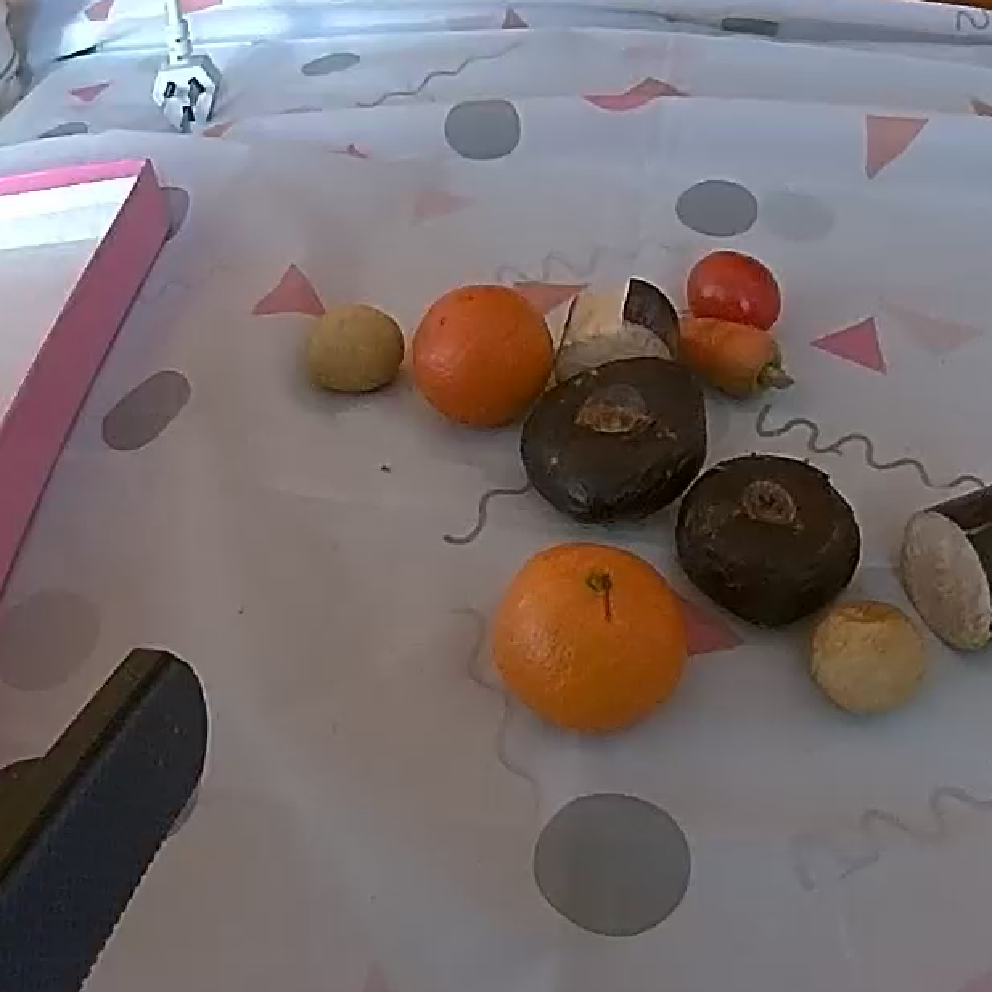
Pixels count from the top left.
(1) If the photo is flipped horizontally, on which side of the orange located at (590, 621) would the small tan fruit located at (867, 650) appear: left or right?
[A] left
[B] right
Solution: A
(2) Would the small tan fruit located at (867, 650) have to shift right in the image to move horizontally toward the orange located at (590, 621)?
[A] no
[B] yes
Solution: A
